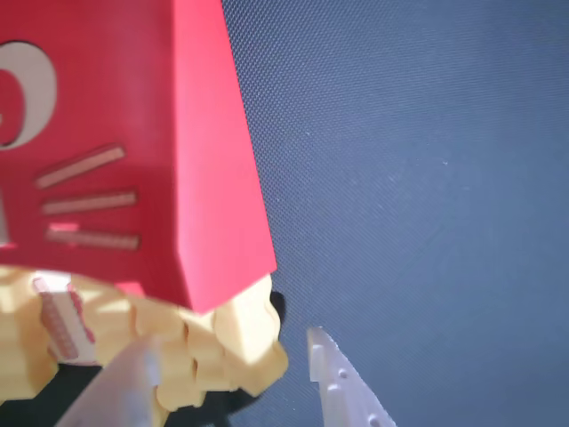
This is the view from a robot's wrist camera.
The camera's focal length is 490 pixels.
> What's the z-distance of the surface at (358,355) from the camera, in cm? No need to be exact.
15 cm or so.
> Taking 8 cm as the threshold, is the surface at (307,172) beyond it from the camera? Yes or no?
yes
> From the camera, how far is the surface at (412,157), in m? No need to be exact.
It's roughly 0.14 m from the lens.
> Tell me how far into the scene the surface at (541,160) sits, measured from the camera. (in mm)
145 mm.
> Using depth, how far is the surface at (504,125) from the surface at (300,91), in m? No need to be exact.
~0.06 m
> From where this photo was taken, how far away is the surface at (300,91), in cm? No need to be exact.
14 cm or so.
